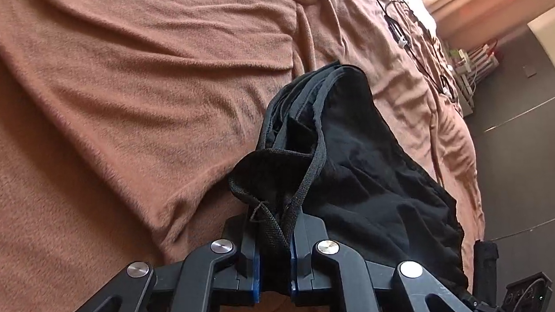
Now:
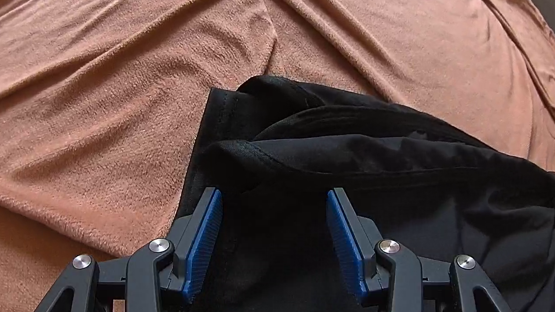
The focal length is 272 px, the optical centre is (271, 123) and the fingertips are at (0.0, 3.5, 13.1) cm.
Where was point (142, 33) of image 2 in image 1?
[212, 64]
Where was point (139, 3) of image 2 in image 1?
[215, 36]
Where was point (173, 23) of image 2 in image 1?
[232, 71]
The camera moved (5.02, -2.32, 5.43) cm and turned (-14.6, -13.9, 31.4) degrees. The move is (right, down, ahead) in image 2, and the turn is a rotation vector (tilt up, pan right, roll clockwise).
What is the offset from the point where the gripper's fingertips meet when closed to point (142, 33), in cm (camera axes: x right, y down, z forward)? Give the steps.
Same point in image 1: (212, 64)
Lens distortion: too large to triangulate
Estimated depth ≈ 15.1 cm
Right of the camera ≈ -8.1 cm
Down from the camera ≈ -5.7 cm
Offset = (right, down, depth) − fingertips = (-8.1, -5.7, 15.1) − (0.0, 3.5, 13.1) = (-8.1, -9.2, 2.0) cm
If I closed now, would that point be between the fingertips? no
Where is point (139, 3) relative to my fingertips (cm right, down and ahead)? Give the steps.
Same point in image 1: (215, 36)
Lens distortion: too large to triangulate
Estimated depth ≈ 16.9 cm
Right of the camera ≈ -9.7 cm
Down from the camera ≈ -8.8 cm
Offset = (right, down, depth) − fingertips = (-9.7, -8.8, 16.9) − (0.0, 3.5, 13.1) = (-9.7, -12.3, 3.8) cm
If I closed now, would that point be between the fingertips? no
